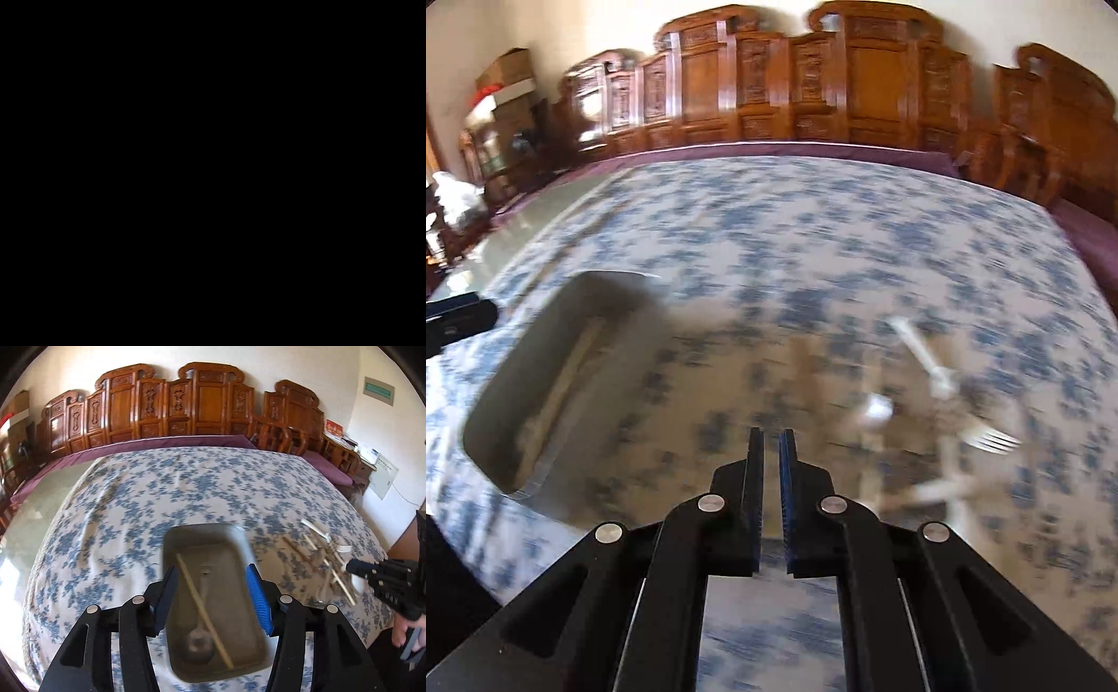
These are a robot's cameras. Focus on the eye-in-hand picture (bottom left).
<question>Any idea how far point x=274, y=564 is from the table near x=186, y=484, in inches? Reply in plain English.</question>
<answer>Just about 11.3 in.</answer>
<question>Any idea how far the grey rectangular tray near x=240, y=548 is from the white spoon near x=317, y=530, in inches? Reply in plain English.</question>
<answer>Just about 8.6 in.</answer>
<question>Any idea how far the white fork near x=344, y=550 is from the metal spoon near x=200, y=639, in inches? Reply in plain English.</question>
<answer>Just about 14.3 in.</answer>
